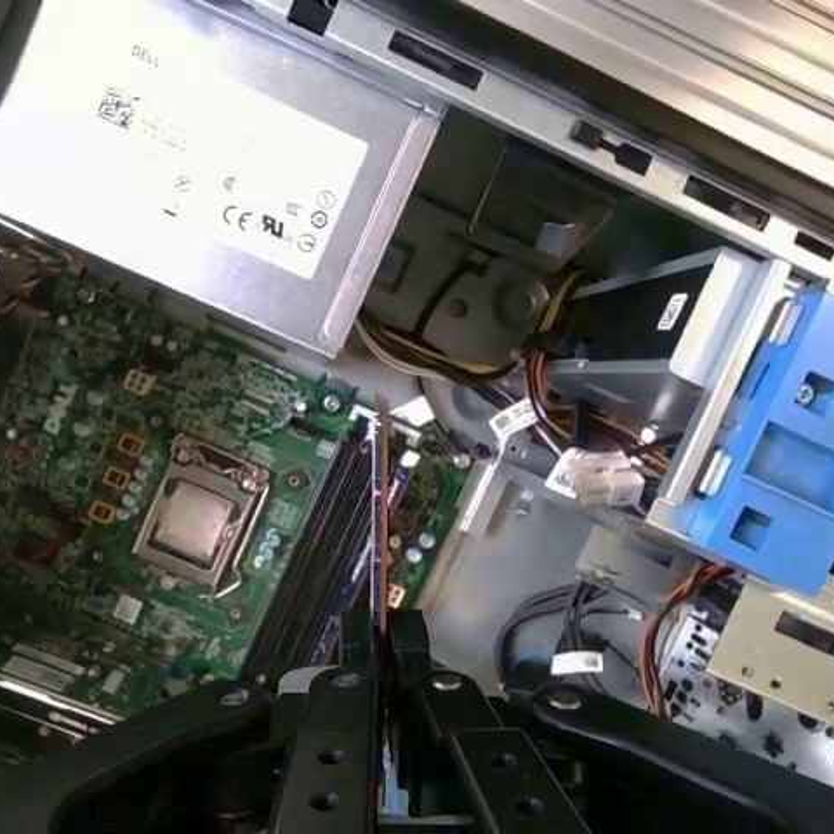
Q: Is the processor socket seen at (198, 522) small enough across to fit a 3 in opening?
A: Yes.
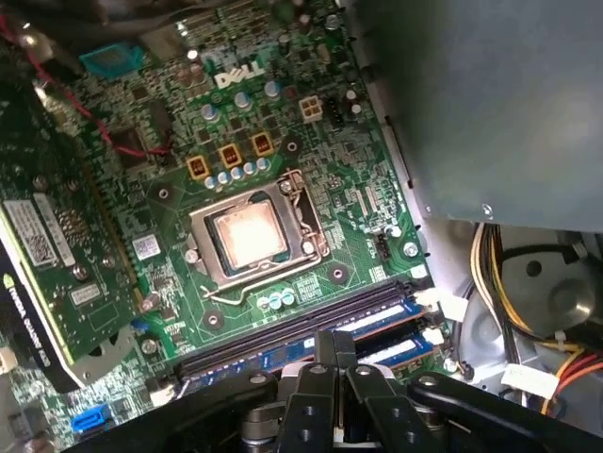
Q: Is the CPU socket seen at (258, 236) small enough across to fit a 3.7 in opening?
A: Yes.
